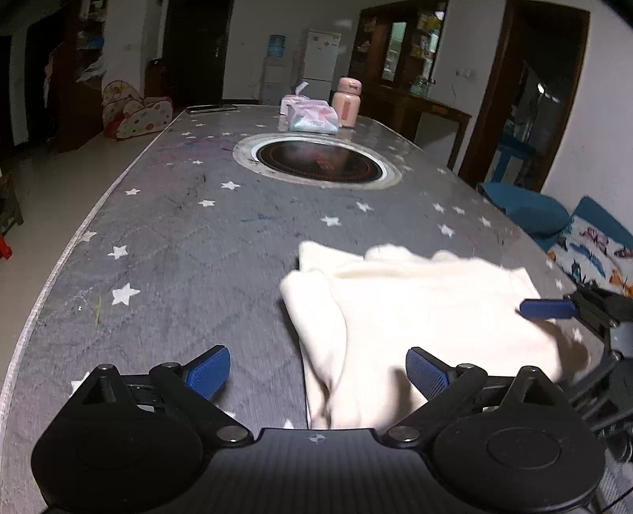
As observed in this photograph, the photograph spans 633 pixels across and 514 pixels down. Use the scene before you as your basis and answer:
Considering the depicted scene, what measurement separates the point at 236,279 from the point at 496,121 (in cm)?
274.3

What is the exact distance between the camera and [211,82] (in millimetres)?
3565

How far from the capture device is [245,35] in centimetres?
326.1

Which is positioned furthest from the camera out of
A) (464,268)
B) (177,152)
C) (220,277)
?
(177,152)

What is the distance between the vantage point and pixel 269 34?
3335mm

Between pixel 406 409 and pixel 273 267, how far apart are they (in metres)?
0.163

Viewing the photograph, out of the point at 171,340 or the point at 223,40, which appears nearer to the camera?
the point at 171,340

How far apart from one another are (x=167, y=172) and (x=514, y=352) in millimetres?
488

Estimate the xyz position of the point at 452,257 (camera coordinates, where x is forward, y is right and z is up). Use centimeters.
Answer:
(29.0, 14.3, 2.2)

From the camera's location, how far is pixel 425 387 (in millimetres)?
115

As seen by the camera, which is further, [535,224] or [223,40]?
[223,40]

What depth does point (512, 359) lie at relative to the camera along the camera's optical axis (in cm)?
19.2

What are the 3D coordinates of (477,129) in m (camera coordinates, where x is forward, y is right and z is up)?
(2.034, 1.375, 1.284)

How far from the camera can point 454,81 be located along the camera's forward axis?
210.5cm

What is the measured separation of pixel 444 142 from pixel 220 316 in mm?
2917

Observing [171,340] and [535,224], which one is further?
[535,224]

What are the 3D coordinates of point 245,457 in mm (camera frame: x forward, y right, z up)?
(53, -16, -38)

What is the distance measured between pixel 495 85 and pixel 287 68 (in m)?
3.253

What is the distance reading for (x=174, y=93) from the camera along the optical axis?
3.341 meters

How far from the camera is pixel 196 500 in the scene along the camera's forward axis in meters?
0.038

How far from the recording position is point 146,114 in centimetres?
243.2

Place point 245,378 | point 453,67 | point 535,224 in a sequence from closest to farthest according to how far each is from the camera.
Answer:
point 245,378 < point 535,224 < point 453,67

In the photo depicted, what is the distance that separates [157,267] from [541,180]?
2.249m
